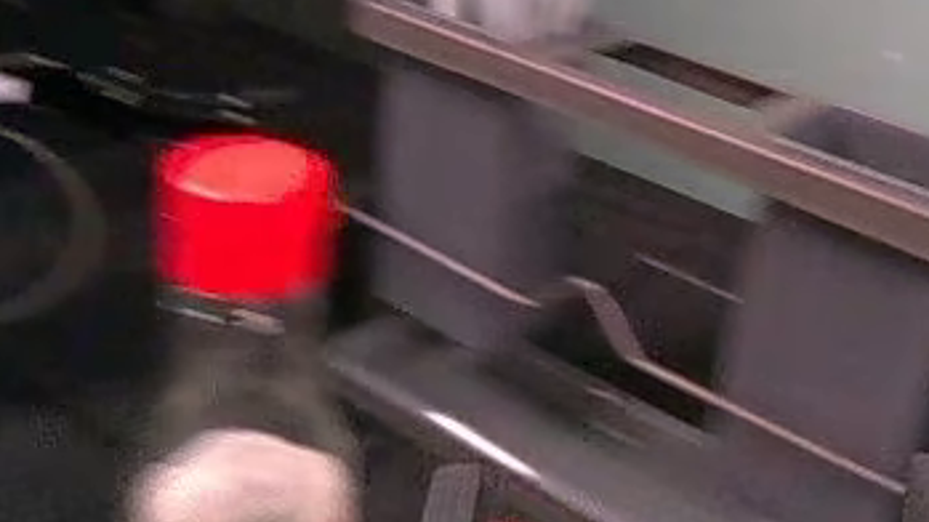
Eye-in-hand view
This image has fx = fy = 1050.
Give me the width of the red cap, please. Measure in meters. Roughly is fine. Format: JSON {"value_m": 0.04}
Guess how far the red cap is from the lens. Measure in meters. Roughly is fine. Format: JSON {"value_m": 0.20}
